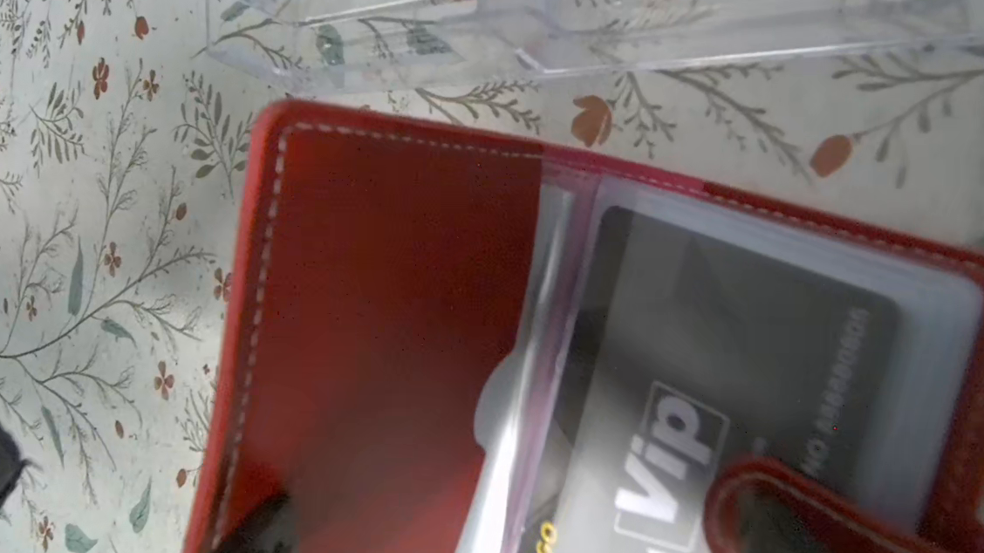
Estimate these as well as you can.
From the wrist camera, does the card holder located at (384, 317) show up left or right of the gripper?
left
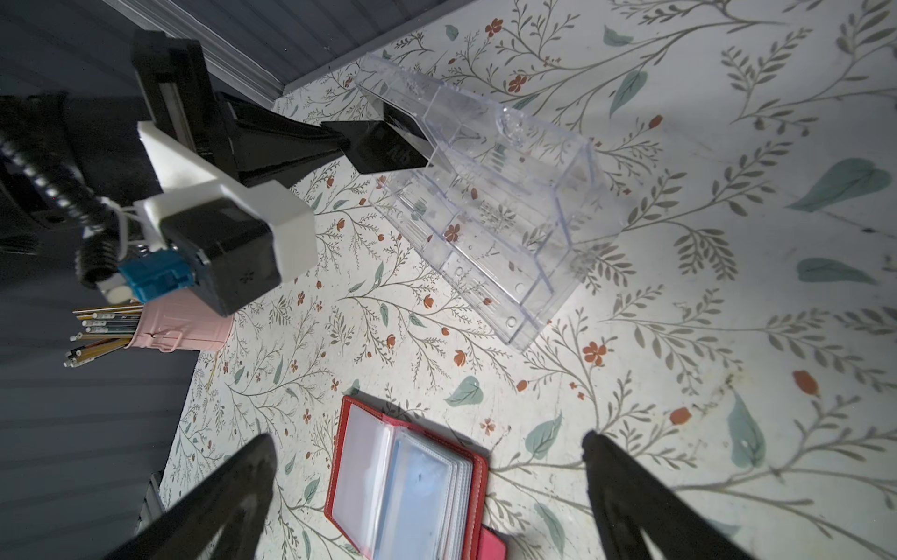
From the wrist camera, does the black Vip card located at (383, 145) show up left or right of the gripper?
left
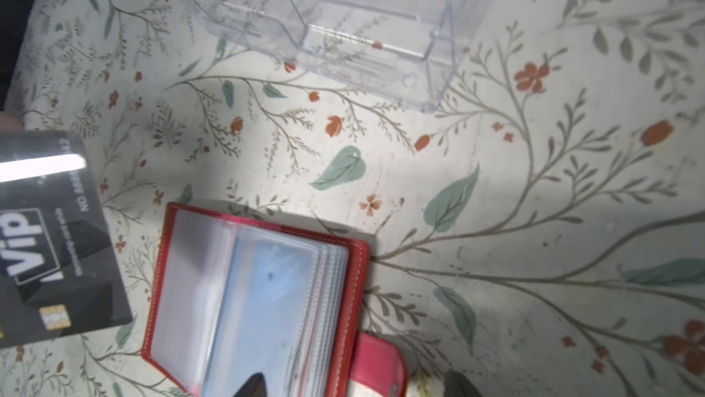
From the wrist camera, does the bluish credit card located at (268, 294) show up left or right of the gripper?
left
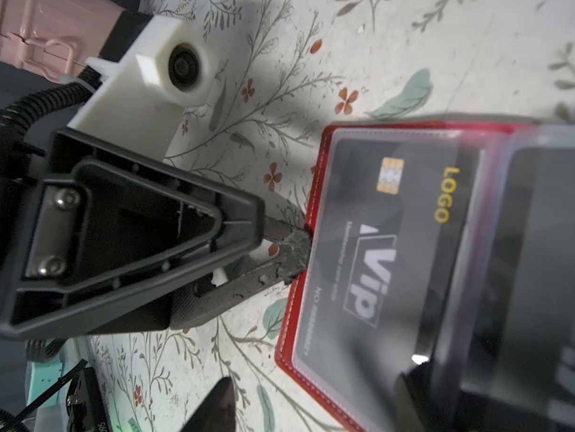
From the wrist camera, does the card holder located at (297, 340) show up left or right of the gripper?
left
